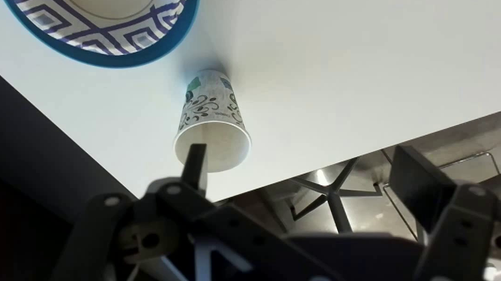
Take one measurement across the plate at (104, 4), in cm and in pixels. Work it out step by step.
Physical size ≈ 16.4 cm
Edge pixels: (11, 10), (195, 10)
Size in the image = 195 - 11 = 184 px
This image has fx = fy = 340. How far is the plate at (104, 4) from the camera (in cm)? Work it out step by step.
Depth = focal length * physical size / size in the image = 340 * 16.4 / 184 = 30.3 cm
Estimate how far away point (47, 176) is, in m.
0.944
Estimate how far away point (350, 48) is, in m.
0.447
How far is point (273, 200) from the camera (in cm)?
207.9
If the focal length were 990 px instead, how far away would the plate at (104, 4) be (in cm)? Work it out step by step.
Depth = focal length * physical size / size in the image = 990 * 16.4 / 184 = 88.2 cm
